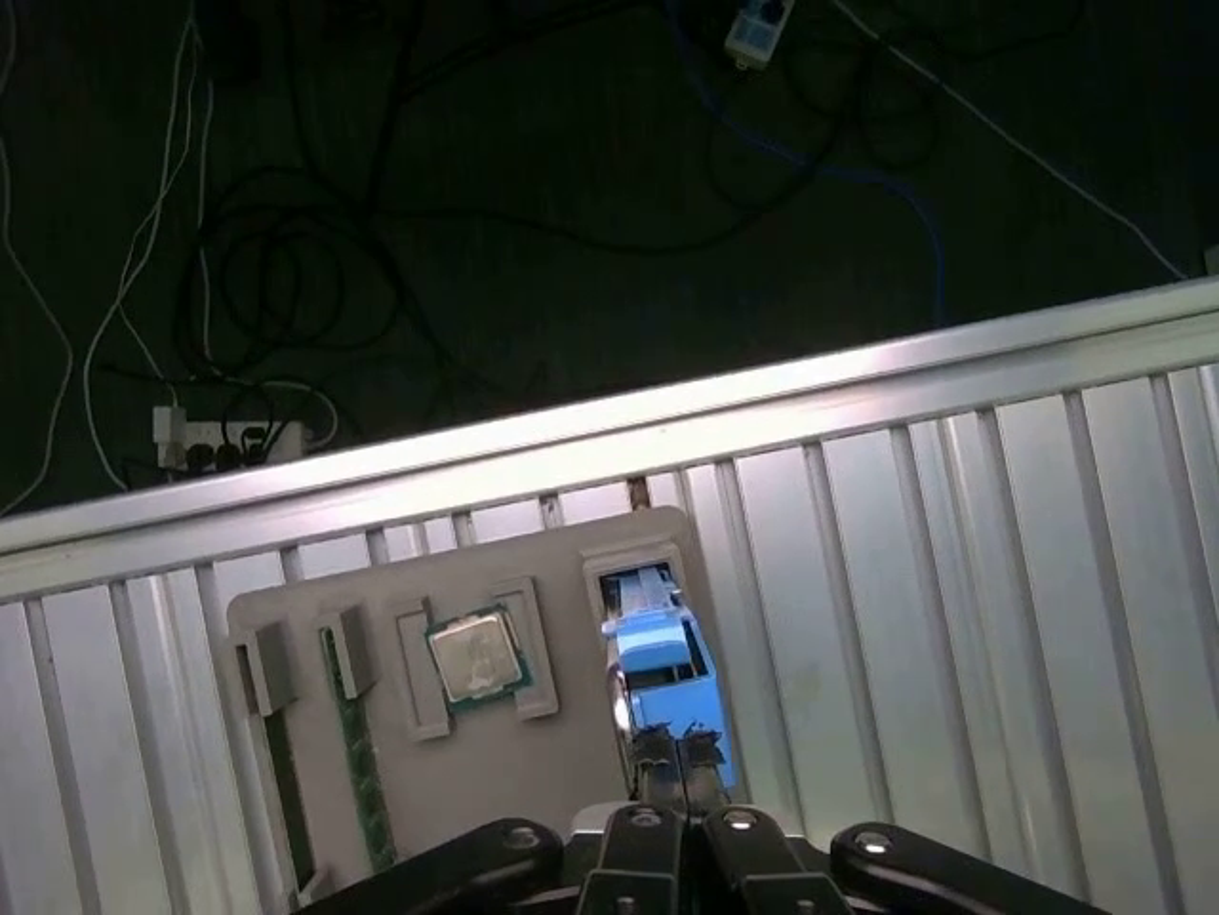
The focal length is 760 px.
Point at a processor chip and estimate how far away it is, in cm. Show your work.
Position in the image: (480, 666)
Edges: (464, 619), (490, 696)
Size in the image = sqrt((490 - 464)^2 + (696 - 619)^2) = 81 px
Physical size ≈ 3.5 cm
Distance = focal length * physical size / size in the image = 760 * 3.5 / 81 = 32.8 cm
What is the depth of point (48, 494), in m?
1.175
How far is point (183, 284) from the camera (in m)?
1.163
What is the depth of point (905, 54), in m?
1.139
